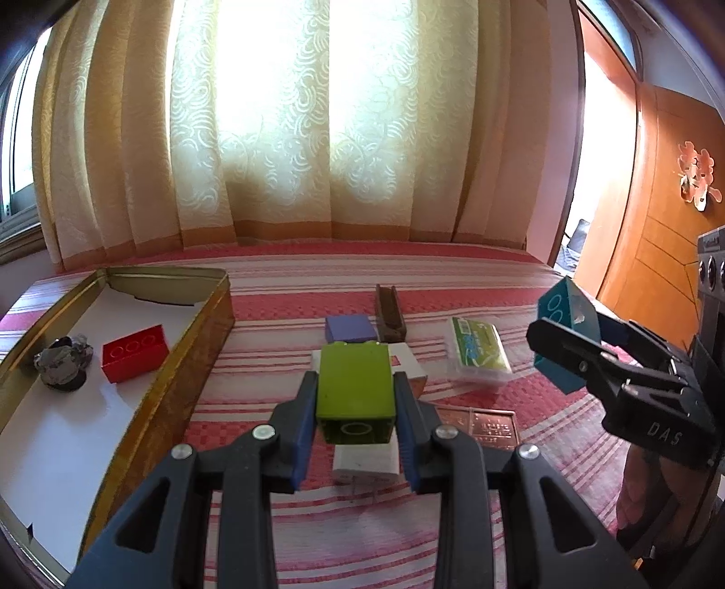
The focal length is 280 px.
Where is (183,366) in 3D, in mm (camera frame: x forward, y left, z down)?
(155, 112, 37)

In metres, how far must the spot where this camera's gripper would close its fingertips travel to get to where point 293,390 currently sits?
0.087

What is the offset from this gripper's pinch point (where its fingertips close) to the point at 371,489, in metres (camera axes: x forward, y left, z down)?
(0.008, -0.011, 0.071)

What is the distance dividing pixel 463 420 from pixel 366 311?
167 millimetres

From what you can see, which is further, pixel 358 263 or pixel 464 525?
pixel 358 263

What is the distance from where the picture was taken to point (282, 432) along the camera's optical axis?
0.259ft

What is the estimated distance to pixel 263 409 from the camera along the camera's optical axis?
0.594 feet

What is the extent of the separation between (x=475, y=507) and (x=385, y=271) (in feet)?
1.205

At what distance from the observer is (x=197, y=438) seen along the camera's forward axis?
149 millimetres

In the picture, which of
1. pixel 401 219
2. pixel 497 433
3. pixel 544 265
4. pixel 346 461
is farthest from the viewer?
pixel 544 265

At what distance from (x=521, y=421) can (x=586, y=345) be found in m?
0.120

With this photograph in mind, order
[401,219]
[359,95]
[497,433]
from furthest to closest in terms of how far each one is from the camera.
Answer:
[401,219] → [359,95] → [497,433]

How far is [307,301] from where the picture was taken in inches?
12.10

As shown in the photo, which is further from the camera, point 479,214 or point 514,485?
point 479,214

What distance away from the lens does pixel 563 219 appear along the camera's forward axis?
2.265ft

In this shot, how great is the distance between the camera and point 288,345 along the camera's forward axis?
0.243 metres

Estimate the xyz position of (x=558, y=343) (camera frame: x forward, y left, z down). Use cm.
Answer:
(10.9, -10.0, 1.7)

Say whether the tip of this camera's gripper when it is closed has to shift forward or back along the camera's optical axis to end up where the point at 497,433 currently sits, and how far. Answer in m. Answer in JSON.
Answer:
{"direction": "forward", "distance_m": 0.027}

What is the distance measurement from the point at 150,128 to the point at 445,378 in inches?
19.42

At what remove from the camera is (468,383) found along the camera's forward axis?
0.221 meters

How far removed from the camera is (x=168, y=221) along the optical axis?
355 millimetres

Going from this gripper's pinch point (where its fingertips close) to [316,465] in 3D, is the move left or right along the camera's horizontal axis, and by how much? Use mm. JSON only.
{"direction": "left", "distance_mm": 23}

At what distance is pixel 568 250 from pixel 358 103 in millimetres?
4314

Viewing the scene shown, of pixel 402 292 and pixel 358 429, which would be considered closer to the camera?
pixel 358 429

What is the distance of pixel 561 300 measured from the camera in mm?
139

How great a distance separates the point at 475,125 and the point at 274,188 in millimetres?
386

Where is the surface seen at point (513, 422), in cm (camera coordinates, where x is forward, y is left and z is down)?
(16.5, -11.5, 8.2)
